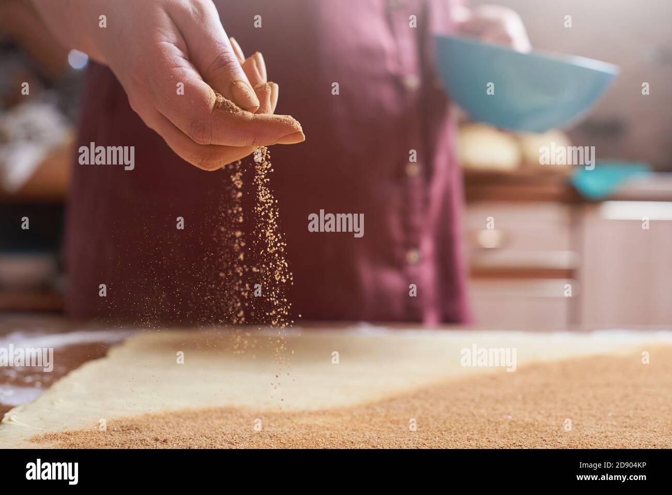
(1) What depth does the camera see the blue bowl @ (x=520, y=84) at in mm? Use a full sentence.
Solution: The distance from the camera to the blue bowl @ (x=520, y=84) comes out to 887 millimeters.
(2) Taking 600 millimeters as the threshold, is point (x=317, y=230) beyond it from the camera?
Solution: Yes
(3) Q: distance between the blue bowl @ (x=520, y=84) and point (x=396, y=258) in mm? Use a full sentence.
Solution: The direct distance between the blue bowl @ (x=520, y=84) and point (x=396, y=258) works out to 263 millimeters.
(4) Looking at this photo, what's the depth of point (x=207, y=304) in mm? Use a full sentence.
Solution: The range from the camera to point (x=207, y=304) is 640 millimeters.
